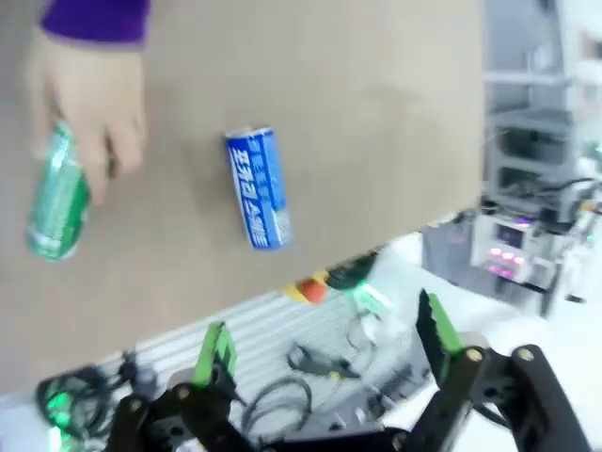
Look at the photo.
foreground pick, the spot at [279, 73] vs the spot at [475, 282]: the spot at [279, 73]
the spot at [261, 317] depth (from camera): 63.2 centimetres
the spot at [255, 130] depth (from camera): 37.3 centimetres
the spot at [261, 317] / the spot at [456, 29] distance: 64.7 centimetres
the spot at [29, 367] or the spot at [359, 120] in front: the spot at [29, 367]
